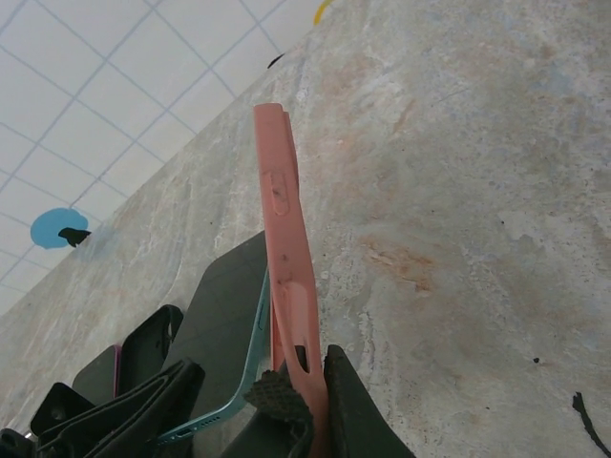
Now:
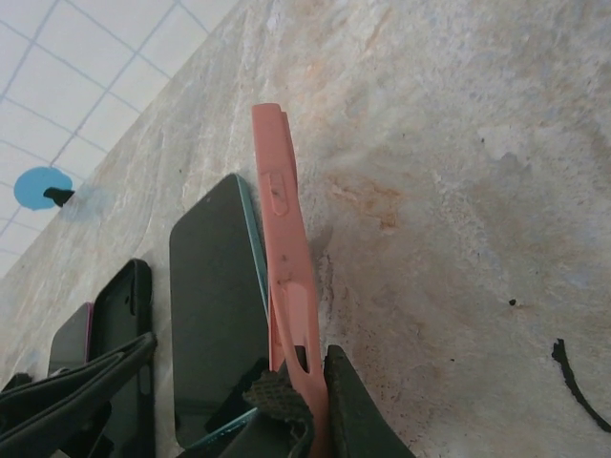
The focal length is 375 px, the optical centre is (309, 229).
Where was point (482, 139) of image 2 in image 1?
[502, 221]
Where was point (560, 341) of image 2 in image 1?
[579, 394]
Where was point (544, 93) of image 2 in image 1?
[551, 189]
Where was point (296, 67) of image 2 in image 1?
[327, 139]
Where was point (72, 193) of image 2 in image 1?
[87, 233]
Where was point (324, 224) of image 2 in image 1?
[362, 284]
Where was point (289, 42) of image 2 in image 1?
[319, 116]
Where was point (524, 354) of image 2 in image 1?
[549, 404]
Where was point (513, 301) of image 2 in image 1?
[536, 359]
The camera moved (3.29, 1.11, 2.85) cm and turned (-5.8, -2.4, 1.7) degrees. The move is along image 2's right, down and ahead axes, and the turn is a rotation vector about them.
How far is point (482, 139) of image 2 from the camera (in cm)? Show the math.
In image 1: (502, 221)
Lens distortion: small
Corrected for the turn = (502, 221) rotated by (5.8, 2.4, -1.7) degrees = (523, 176)
Shift in x = 523 - 482 = 41 px
Pixels from centre = 523 - 309 = 214 px
Depth = (focal length * move right - pixels from centre * move ahead) / shift = (375 * 3.29 - 214 * 2.85) / 41 = (1233.75 - 609.9) / 41 = 623.85 / 41 = 15.2 cm
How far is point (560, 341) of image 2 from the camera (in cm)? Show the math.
In image 1: (579, 394)
Lens distortion: small
Corrected for the turn = (579, 394) rotated by (5.8, 2.4, -1.7) degrees = (597, 347)
Shift in x = 597 - 560 = 37 px
Pixels from centre = 597 - 309 = 288 px
Depth = (focal length * move right - pixels from centre * move ahead) / shift = (375 * 3.29 - 288 * 2.85) / 37 = (1233.75 - 820.8) / 37 = 412.95 / 37 = 11.2 cm
